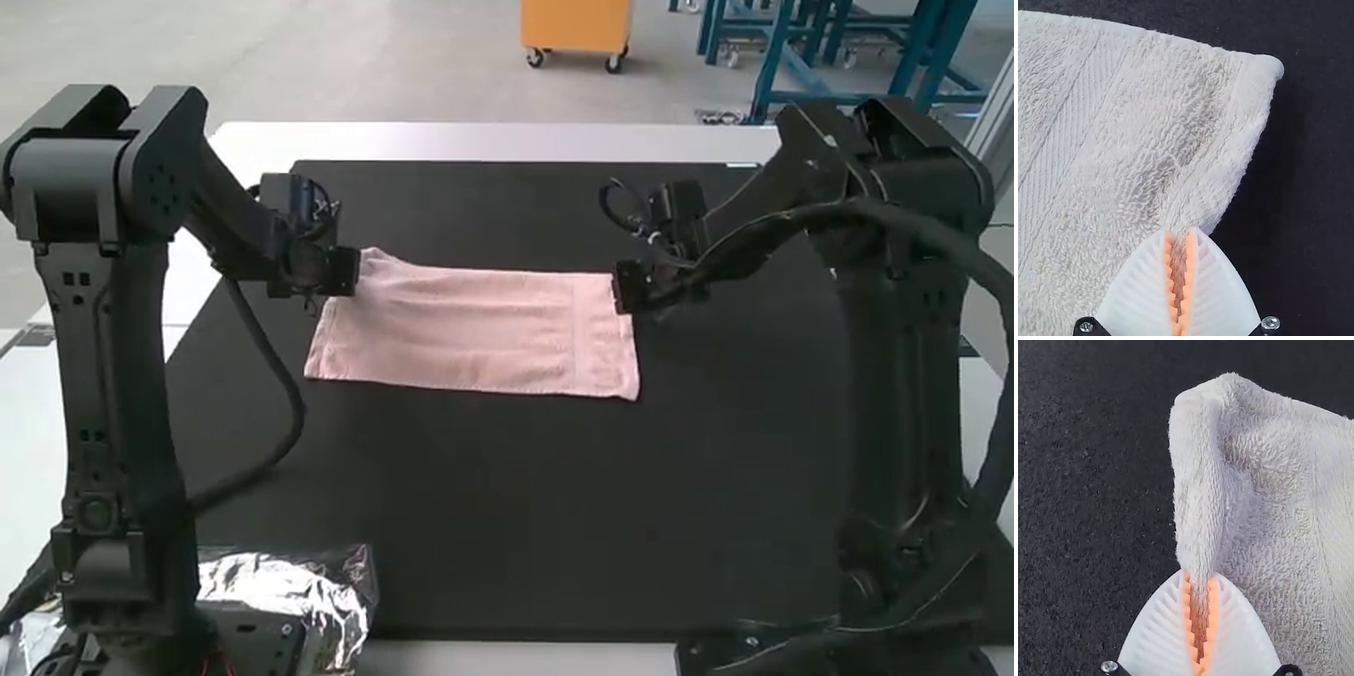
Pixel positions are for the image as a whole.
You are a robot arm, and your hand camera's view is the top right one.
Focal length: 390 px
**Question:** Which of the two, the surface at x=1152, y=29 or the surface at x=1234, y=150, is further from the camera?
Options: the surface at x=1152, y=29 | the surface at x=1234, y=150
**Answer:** the surface at x=1152, y=29

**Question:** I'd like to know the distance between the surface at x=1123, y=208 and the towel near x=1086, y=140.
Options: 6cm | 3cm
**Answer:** 3cm

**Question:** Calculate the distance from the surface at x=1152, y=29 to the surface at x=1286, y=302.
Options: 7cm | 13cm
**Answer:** 13cm

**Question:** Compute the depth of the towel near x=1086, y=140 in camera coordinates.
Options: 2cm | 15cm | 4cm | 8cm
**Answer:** 15cm

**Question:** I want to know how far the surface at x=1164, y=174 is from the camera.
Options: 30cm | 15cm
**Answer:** 15cm

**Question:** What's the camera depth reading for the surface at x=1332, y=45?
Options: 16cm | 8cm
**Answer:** 16cm

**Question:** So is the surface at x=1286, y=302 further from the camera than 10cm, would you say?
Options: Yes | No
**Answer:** Yes

